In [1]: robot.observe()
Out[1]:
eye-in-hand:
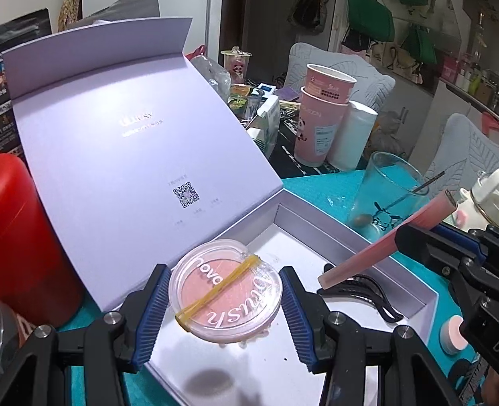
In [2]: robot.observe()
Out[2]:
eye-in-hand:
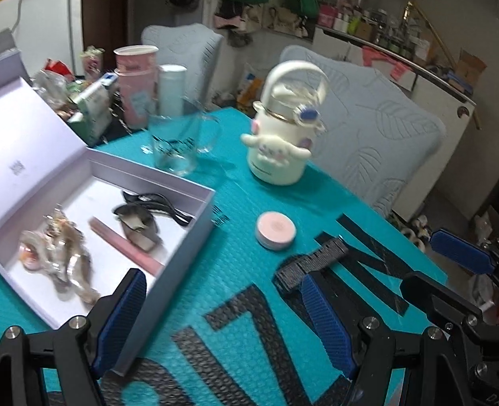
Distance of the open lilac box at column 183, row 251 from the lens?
0.241 m.
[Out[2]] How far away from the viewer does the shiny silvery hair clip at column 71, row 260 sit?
0.205 m.
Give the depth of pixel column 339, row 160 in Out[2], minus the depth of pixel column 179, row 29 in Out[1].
0.293 m.
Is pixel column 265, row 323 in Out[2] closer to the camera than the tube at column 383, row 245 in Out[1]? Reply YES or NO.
NO.
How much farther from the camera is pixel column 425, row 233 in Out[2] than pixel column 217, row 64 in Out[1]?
1.038 m.
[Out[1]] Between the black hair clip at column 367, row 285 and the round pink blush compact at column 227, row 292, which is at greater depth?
The black hair clip.
